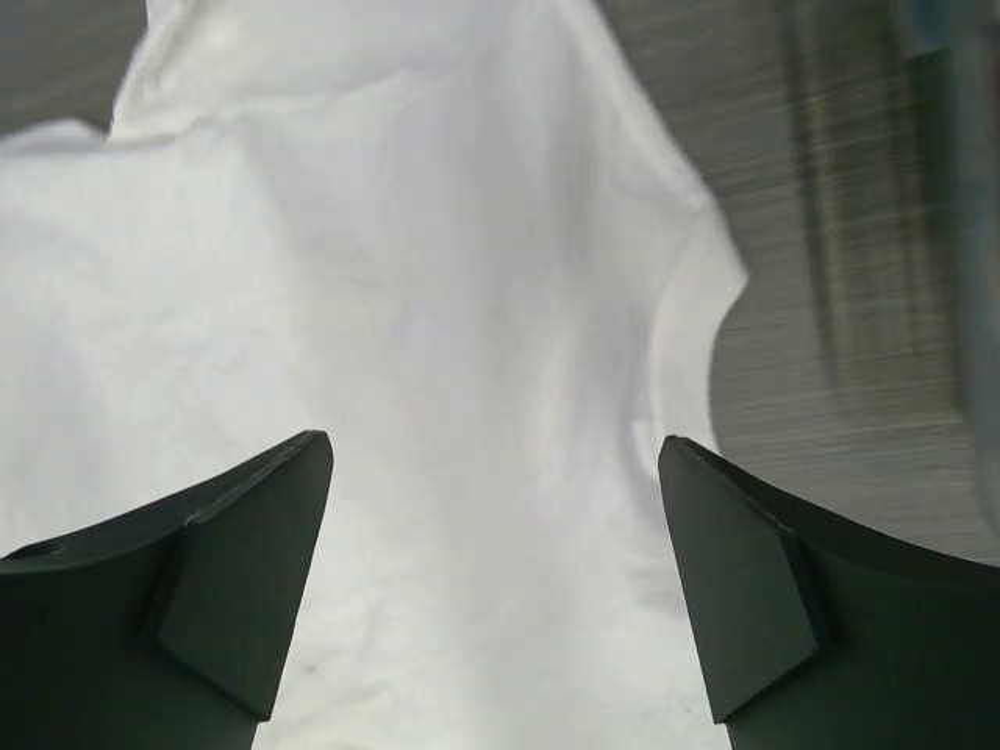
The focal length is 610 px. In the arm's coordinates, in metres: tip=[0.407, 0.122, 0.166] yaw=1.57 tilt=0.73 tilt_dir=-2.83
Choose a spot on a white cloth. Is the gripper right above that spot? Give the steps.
White cloth: pixel (411, 227)
Spot straight below the gripper: (579, 357)
Gap right in the image ≈ -0.084 m
Gap up in the image ≈ 0.061 m
Image right, in the arm's axes = (cos(yaw), sin(yaw)) = (cos(1.57), sin(1.57)) = (0.001, 1.000)
Image up, in the arm's axes = (-sin(yaw), cos(yaw)) = (-1.000, 0.001)
Move = gap right * image right + gap up * image up = -0.084 * (0.001, 1.000) + 0.061 * (-1.000, 0.001) = (-0.061, -0.084) m
Goal = tip + move = (0.407, 0.122) + (-0.061, -0.084) = (0.346, 0.038) m
Distance to move = sqrt((-0.061)^2 + (-0.084)^2) = 0.104 m
Lined up (within 0.02 m)? 0.104 >= 0.02, so no
